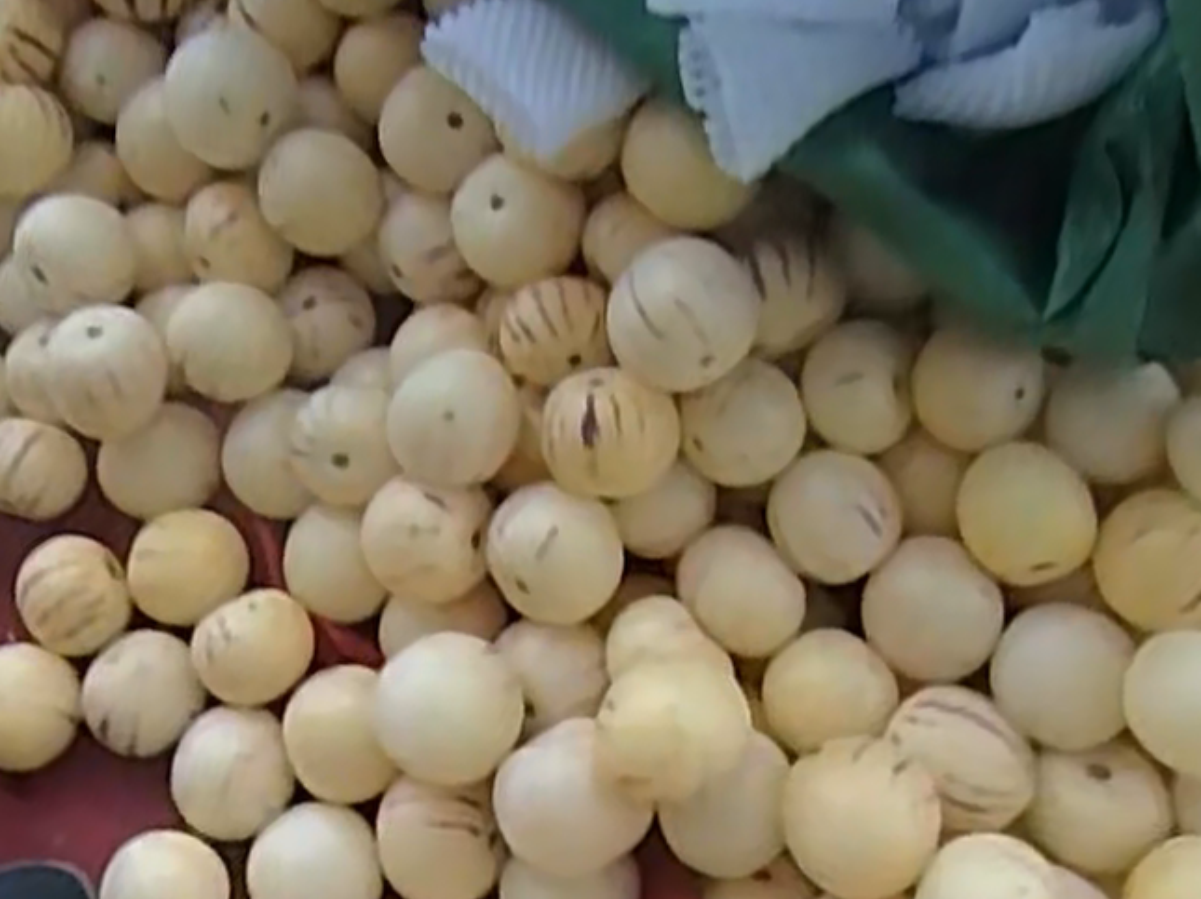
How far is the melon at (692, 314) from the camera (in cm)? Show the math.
Edge pixels: (683, 235), (683, 394)
True size ≈ 5.6 cm
Size in pixels = 394 - 235 = 159 px
Focal length ≈ 1360 px
Depth = focal length × true size / size in pixels = 1360 × 5.6 / 159 = 47.9 cm
